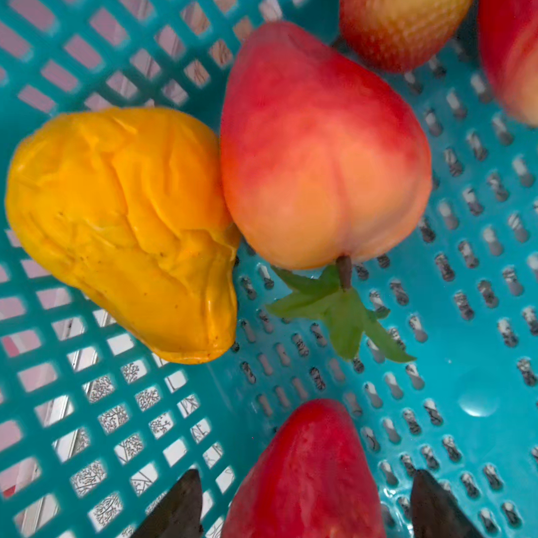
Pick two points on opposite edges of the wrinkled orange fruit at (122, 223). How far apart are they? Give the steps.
Physical size ≈ 6.0 cm
Opposite edges: (122, 109), (122, 326)
Size in the image = 326 − 109 = 217 px
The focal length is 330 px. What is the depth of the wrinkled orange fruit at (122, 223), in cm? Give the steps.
Distance = focal length × physical size / size in the image = 330 × 6.0 / 217 = 9.1 cm
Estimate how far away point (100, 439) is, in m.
0.108
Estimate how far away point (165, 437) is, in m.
0.124
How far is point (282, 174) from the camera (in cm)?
7.5
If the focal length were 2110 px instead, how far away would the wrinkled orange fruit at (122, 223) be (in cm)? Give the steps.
Distance = focal length × physical size / size in the image = 2110 × 6.0 / 217 = 58.3 cm
